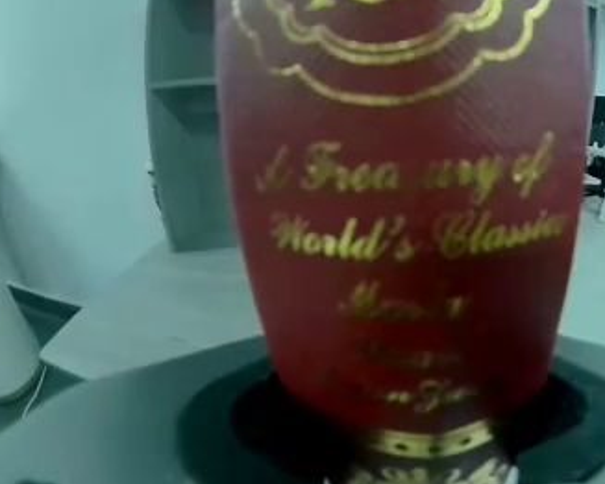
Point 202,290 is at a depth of 511 mm.
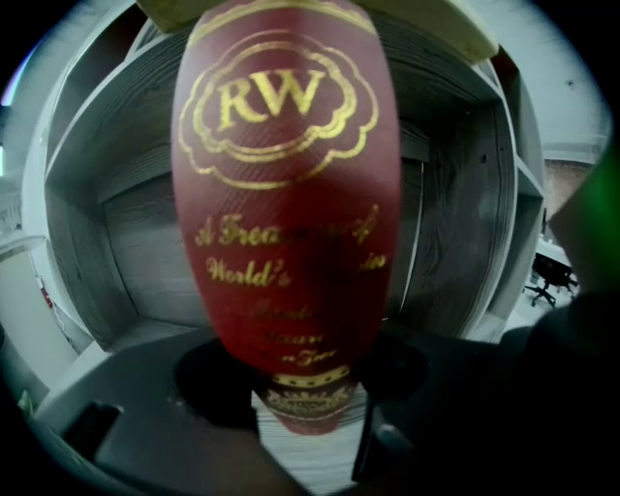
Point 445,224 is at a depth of 146 mm.
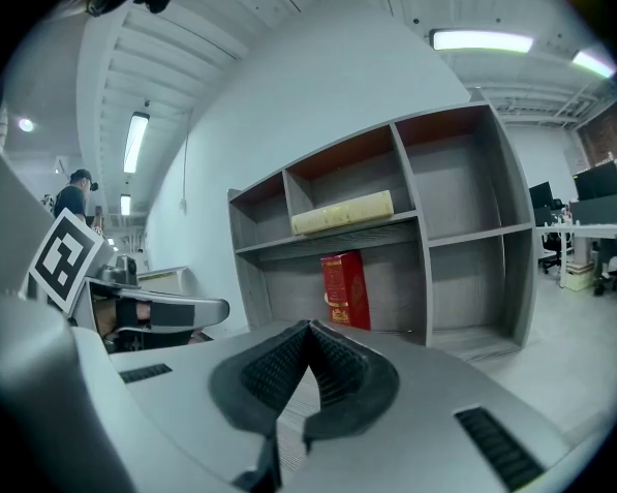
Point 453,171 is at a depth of 296 mm.
